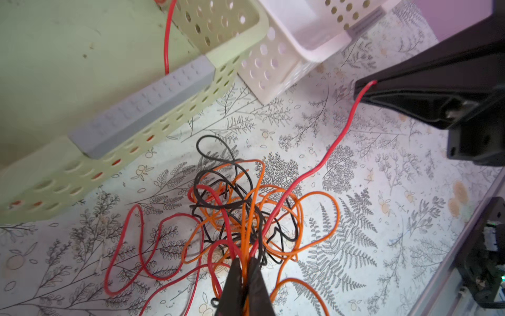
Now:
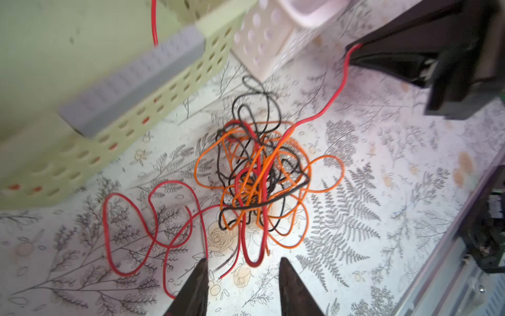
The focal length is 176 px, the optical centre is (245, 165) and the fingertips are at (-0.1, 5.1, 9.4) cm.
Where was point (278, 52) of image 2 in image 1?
[283, 80]
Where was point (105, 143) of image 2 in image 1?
[109, 160]
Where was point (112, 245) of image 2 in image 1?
[105, 262]
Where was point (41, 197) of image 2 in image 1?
[39, 211]
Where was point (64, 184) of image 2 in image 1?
[63, 198]
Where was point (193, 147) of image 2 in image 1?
[195, 165]
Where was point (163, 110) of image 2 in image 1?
[168, 128]
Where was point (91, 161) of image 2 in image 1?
[93, 176]
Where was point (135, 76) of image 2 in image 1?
[147, 103]
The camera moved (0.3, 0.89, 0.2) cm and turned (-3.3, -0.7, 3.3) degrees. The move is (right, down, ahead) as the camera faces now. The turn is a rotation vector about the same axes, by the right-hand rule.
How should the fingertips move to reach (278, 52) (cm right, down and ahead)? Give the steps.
Same point in image 1: (283, 80)
Lens distortion: small, but non-square pixels can throw off triangulation
Depth by eye ≈ 16.1 cm
Right of the camera ≈ 3.1 cm
Down from the camera ≈ -9.7 cm
From the fingertips = (right, down, depth) − fingertips = (3.1, -9.7, 16.1) − (-0.1, 5.1, 9.4) = (3.2, -14.8, 6.7) cm
Is that point where the fingertips would close? no
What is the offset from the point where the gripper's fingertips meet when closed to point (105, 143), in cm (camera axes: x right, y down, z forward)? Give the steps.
Same point in image 1: (109, 160)
Lens distortion: small, but non-square pixels can throw off triangulation
Depth by eye ≈ 12.0 cm
Right of the camera = (x − centre x) × depth ÷ focal length = (105 − 245) × 12.0 ÷ 176 = -9.5 cm
Down from the camera = (y − centre y) × depth ÷ focal length = (143 − 165) × 12.0 ÷ 176 = -1.5 cm
From the fingertips = (right, down, depth) − fingertips = (-9.5, -1.5, 12.0) − (-0.1, 5.1, 9.4) = (-9.4, -6.6, 2.6) cm
Is that point where the fingertips would close? no
